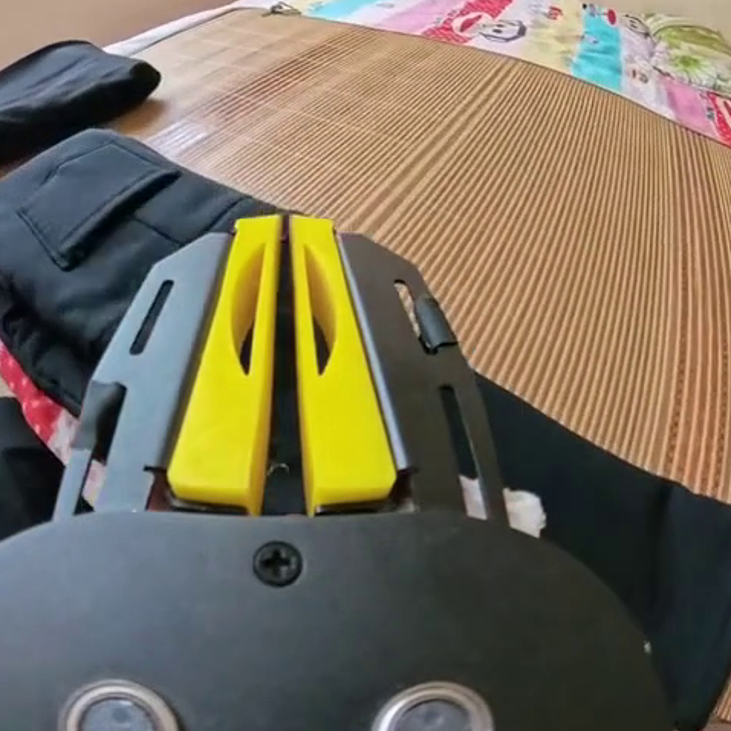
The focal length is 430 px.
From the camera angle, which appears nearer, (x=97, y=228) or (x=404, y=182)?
(x=97, y=228)

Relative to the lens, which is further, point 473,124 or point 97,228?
point 473,124

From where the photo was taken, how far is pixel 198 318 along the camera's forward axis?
8.2cm

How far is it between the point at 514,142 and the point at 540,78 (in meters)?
0.262

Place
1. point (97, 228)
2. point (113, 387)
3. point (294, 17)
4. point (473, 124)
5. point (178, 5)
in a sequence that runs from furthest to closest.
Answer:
point (178, 5) > point (294, 17) > point (473, 124) > point (97, 228) > point (113, 387)

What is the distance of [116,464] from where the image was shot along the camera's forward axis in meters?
0.062

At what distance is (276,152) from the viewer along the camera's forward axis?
0.463m

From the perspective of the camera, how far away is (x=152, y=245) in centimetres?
26.3

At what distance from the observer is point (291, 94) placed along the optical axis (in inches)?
21.49

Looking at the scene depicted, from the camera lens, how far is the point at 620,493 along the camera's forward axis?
0.255m

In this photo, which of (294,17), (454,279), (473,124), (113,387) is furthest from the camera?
(294,17)

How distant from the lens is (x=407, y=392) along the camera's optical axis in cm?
8.0

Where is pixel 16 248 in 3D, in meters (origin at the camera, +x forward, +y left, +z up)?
(0.241, 0.258, 0.071)

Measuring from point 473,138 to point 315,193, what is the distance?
0.784 feet

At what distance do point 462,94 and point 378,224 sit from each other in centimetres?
34.5

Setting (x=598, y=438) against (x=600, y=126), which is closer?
(x=598, y=438)

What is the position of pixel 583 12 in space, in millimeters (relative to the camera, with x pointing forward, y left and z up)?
(911, -719, 942)

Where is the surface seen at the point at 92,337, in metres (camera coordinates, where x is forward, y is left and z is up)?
(0.226, 0.162, 0.009)

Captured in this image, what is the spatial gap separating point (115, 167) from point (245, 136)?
0.787ft

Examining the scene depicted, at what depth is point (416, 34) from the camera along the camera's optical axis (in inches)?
27.80

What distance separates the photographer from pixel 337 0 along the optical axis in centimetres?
84.5

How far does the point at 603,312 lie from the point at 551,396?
0.111 metres

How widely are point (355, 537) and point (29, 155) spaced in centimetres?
65.8
